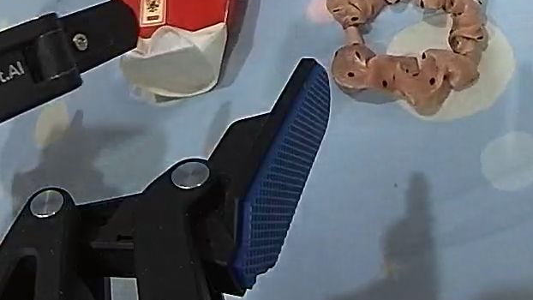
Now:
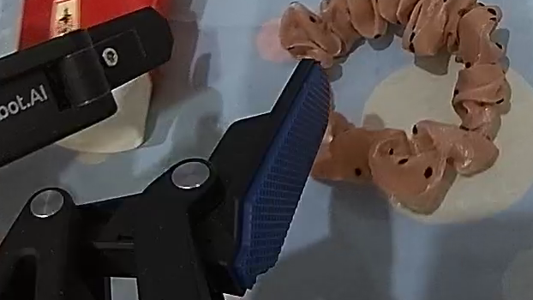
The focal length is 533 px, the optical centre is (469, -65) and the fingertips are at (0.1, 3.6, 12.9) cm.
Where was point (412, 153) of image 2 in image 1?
[421, 70]
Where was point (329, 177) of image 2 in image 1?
[364, 87]
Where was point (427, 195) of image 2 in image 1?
[431, 95]
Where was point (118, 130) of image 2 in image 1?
[197, 71]
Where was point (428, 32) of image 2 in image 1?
out of view
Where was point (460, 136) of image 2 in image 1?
[454, 60]
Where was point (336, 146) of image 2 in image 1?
[370, 66]
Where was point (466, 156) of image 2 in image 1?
[457, 74]
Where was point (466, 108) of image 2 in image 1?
[458, 41]
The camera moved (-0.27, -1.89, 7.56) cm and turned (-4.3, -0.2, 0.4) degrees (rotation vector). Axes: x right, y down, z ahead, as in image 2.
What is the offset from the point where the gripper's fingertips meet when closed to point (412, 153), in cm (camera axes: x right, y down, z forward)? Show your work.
Same point in image 1: (421, 70)
Lens distortion: significant, but it mostly cancels in the depth
Without the rotation = (421, 70) rotated by (4.3, 0.2, -0.4) degrees = (424, 28)
Parallax in y = 28 - 153 = -125 px
Pixels from centre = 28 - (-65) = 93 px
Depth = (focal length * move down - pixels from centre * move ahead) / parallax = (533 * (-1.89) - 93 * 7.56) / (-125) = (-1007.37 - 703.08) / (-125) = -1710.45 / (-125) = 13.7 cm
Right of the camera: about -1.6 cm
Down from the camera: about 6.0 cm
From the fingertips = (right, down, depth) - fingertips = (-1.6, 6.0, 13.7) - (0.1, 3.6, 12.9) = (-1.7, 2.4, 0.8) cm
Between the fingers? no
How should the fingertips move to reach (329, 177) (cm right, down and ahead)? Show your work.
Same point in image 1: (364, 87)
Lens distortion: too large to triangulate
Estimated depth: about 12.7 cm
Right of the camera: about -3.7 cm
Down from the camera: about 6.4 cm
From the fingertips = (right, down, depth) - fingertips = (-3.7, 6.4, 12.7) - (0.1, 3.6, 12.9) = (-3.8, 2.8, -0.2) cm
Between the fingers? no
